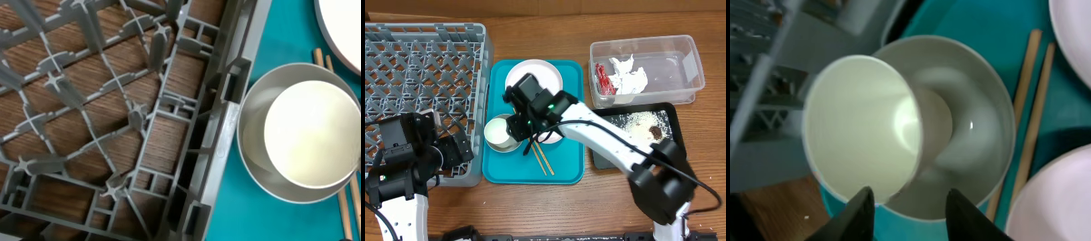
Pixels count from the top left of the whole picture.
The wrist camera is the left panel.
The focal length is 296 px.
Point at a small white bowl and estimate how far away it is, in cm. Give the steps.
Pixel: (249, 131)
Endpoints: (301, 63), (301, 203)
Apparent size = 203 - 63 = 140 px
Real size: about 11.7 cm
Distance = focal length * real size / apparent size = 296 * 11.7 / 140 = 24.7 cm
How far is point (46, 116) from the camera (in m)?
0.238
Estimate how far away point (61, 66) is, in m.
0.251
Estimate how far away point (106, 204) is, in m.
0.255
